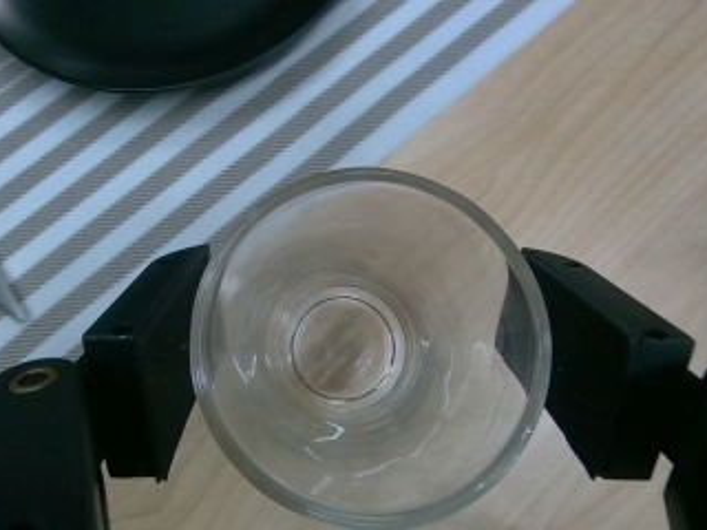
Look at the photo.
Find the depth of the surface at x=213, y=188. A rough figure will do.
approximately 23 cm

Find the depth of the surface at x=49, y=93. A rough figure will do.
approximately 24 cm

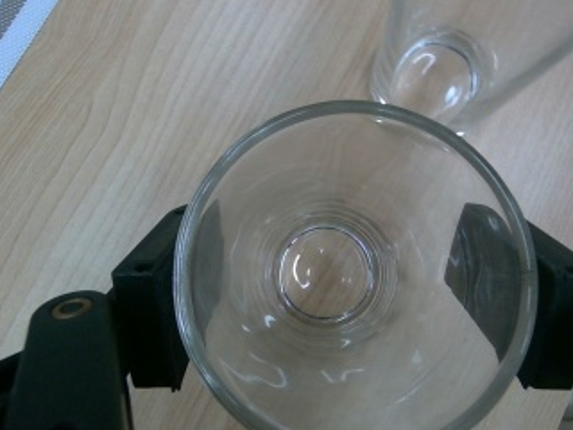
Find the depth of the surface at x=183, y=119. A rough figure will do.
approximately 19 cm

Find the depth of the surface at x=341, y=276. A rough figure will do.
approximately 17 cm

